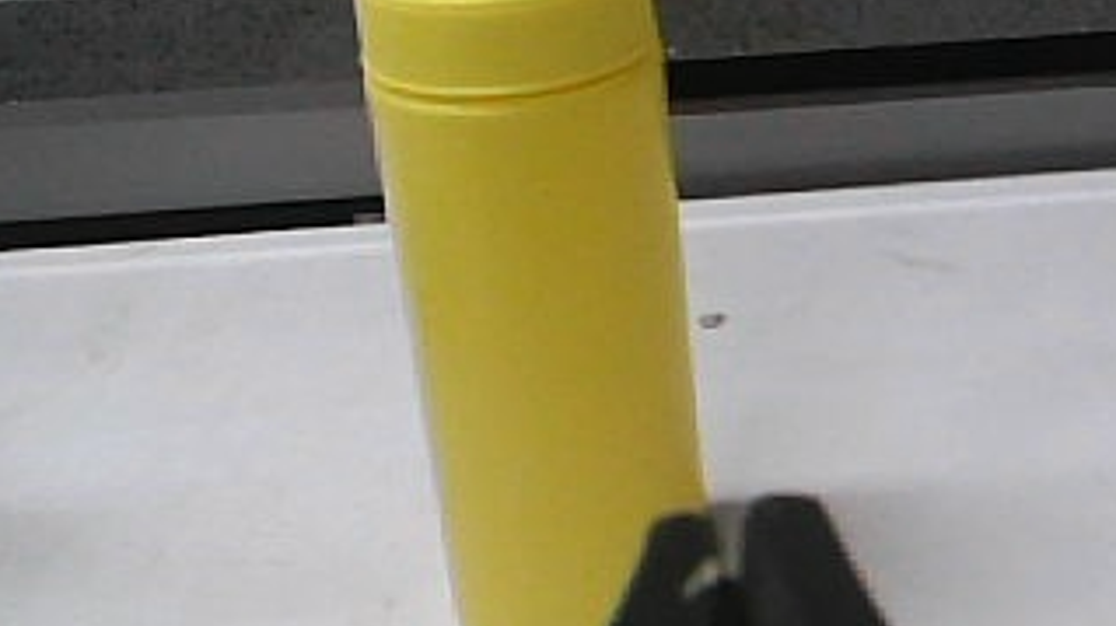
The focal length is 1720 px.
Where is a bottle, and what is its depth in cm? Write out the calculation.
Location: (516, 75)
Endpoints: (395, 240), (675, 194)
Span in pixels = sqrt((675 - 395)**2 + (240 - 194)**2) = 284 px
Real span ~ 5.9 cm
Depth = focal length * real span / span in pixels = 1720 * 5.9 / 284 = 35.7 cm
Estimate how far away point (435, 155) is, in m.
0.342
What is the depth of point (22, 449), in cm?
50.1
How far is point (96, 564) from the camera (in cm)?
44.5
